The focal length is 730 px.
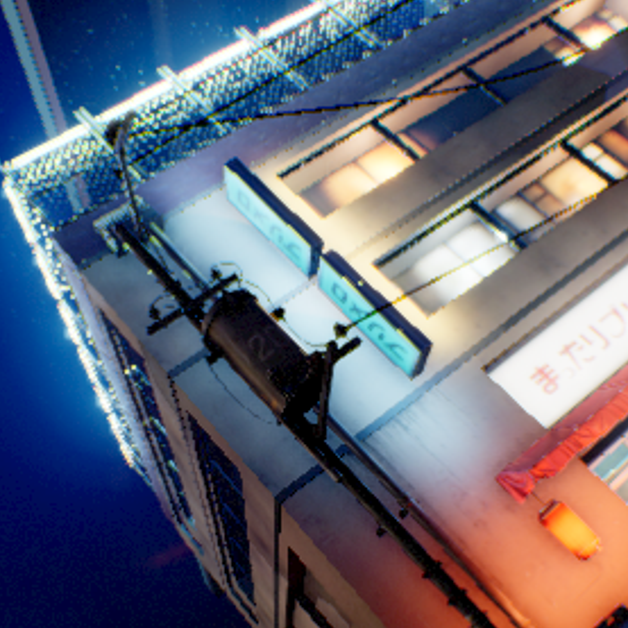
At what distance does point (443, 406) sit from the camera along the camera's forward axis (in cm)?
1256

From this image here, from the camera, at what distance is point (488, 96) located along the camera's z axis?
740 inches

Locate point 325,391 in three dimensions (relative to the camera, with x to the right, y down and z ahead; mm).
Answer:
(124, 924, 8130)

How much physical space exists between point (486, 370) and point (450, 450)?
6.45 feet

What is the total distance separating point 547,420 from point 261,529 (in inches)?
225

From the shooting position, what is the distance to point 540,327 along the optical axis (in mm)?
13965

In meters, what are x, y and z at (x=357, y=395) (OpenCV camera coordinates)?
(0.75, 1.51, 12.61)

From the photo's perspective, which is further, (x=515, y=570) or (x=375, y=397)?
(x=375, y=397)

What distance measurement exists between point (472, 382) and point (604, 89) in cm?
845

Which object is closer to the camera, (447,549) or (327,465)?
(327,465)

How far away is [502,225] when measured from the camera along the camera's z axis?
16421 millimetres

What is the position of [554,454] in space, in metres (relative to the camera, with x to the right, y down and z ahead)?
(3.69, 2.24, 11.06)

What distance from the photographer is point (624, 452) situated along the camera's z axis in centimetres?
1440

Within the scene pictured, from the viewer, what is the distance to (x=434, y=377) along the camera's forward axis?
12895 millimetres

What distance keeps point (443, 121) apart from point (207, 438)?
9451 millimetres

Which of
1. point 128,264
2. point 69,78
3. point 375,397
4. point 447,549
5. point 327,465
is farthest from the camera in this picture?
point 69,78

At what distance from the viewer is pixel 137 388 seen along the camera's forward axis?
56.6ft

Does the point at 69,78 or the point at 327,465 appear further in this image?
the point at 69,78

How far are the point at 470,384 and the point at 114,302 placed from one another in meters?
6.64

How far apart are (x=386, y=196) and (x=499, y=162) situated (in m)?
2.63

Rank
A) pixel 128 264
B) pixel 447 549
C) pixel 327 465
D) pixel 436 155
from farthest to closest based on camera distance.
pixel 436 155
pixel 128 264
pixel 447 549
pixel 327 465

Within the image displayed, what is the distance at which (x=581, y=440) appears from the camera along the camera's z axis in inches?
442

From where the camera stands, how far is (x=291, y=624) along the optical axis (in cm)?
1919
